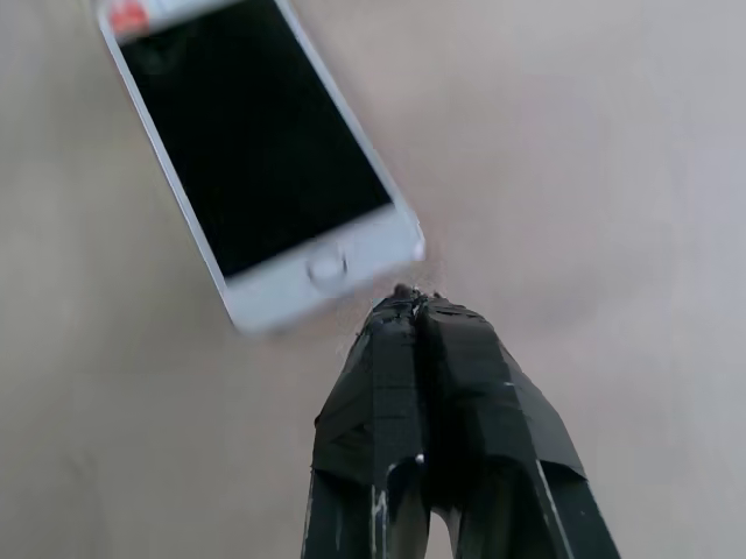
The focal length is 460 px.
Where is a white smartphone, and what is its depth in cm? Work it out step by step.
Location: (311, 239)
Edges: (166, 177), (341, 98)
Span in the image = √((341 − 166)² + (177 − 98)²) = 192 px
Physical span ≈ 5.7 cm
Depth = focal length × physical span ÷ span in the image = 460 × 5.7 ÷ 192 = 13.7 cm
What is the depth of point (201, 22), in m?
0.146
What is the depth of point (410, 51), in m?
0.144
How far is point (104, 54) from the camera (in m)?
0.145
